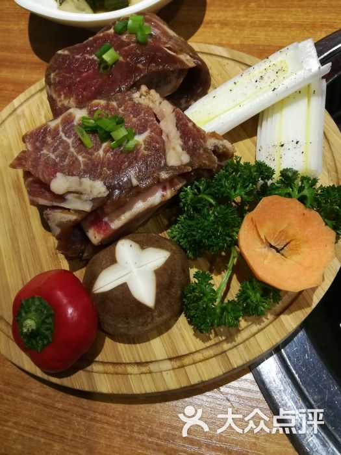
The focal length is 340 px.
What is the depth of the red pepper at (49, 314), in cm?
16.6
